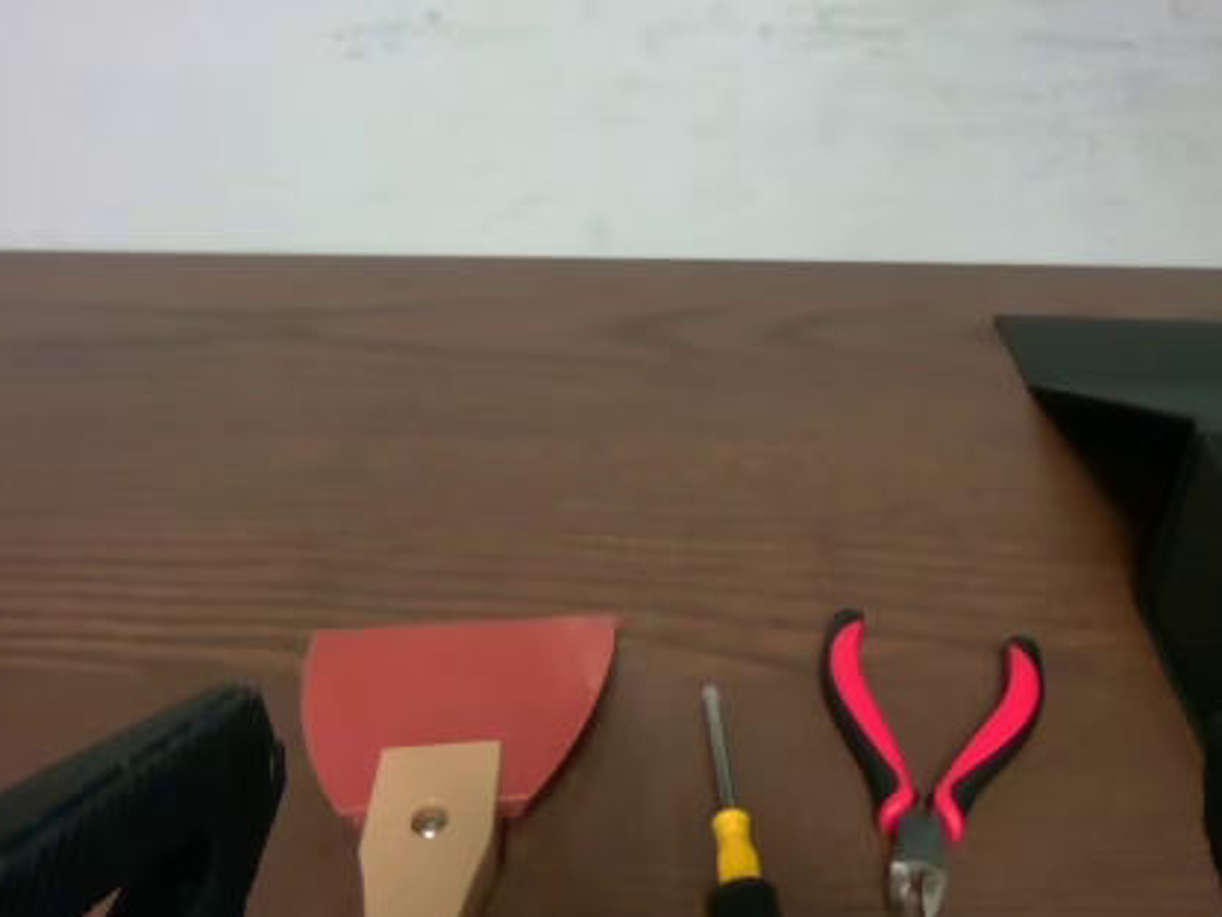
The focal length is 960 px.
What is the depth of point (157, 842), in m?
0.078
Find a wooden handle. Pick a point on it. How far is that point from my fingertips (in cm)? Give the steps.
Where the fingertips would meet: at (739, 745), depth: about 9.5 cm
Wooden handle: at (430, 830), depth: about 25.6 cm
Ahead = object depth - fingertip depth = 25.6 - 9.5 = 16.1 cm
Right of the fingertips: about -8.5 cm
Down from the fingertips: about 8.0 cm
Straight-line distance = sqrt(ahead^2 + right^2 + down^2) = sqrt(16.1^2 + (-8.5)^2 + 8.0^2) = 19.9 cm
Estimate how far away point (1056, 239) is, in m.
0.659
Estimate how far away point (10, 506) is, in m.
0.391
